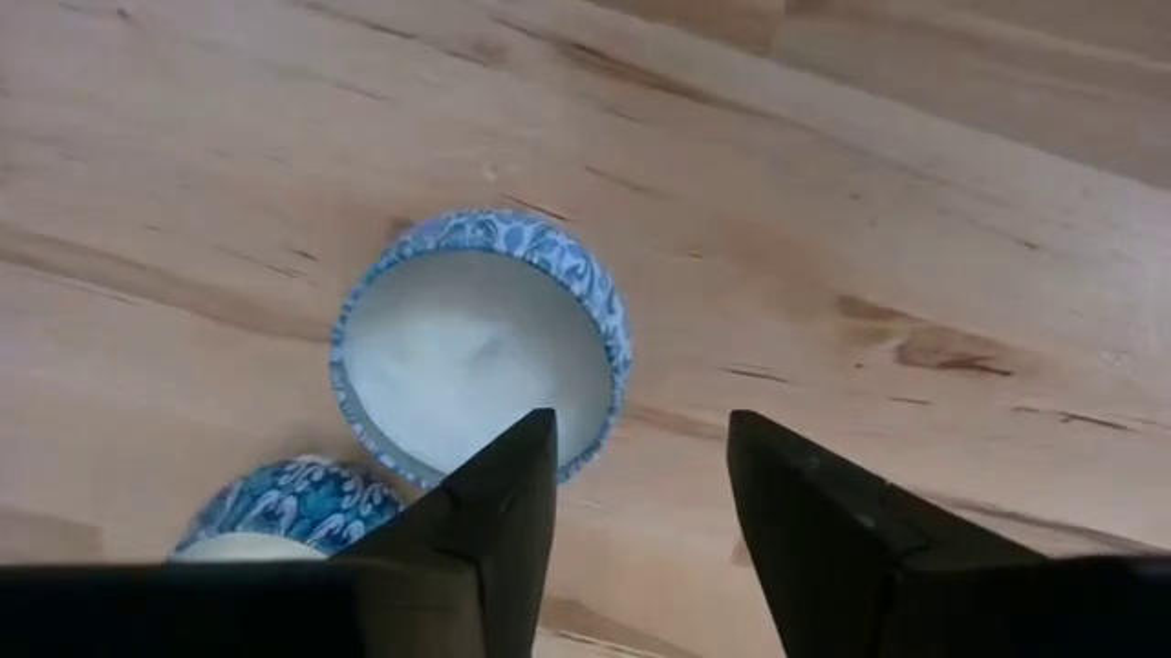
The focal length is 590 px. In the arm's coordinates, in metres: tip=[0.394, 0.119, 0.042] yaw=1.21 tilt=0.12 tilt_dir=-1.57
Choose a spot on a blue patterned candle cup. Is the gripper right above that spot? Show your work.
Blue patterned candle cup: at (482, 337)
Going straight down, the gripper lands at: (657, 328)
Error right in the picture ≈ -0.037 m
Error up in the picture ≈ 0.010 m
Picture right, in the arm's axes = (cos(yaw), sin(yaw)) = (cos(1.21), sin(1.21)) = (0.353, 0.936)
Picture up, in the arm's axes = (-sin(yaw), cos(yaw)) = (-0.936, 0.353)
Move = error right × picture right + error up × picture up = -0.037 × (0.353, 0.936) + 0.010 × (-0.936, 0.353) = (-0.022, -0.031) m
New position = tip + move = (0.394, 0.119) + (-0.022, -0.031) = (0.372, 0.088) m
Length of the move = √((-0.022)² + (-0.031)²) = 0.038 m
Lined up (within 0.02 m)? 0.038 ≥ 0.02, so no
